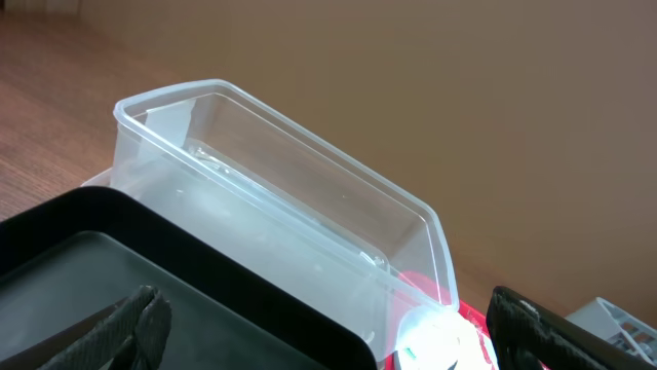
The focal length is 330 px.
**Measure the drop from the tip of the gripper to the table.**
~0.182 m

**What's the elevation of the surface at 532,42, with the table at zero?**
~0.341 m

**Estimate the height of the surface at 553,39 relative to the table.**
~0.358 m

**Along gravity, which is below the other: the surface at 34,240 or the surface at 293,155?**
The surface at 34,240

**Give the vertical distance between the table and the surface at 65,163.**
~0.000 m

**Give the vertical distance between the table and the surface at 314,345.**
~0.019 m

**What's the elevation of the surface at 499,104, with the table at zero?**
~0.247 m

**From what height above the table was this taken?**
~0.249 m

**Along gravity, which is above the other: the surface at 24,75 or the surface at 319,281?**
The surface at 319,281

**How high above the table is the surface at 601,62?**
~0.368 m

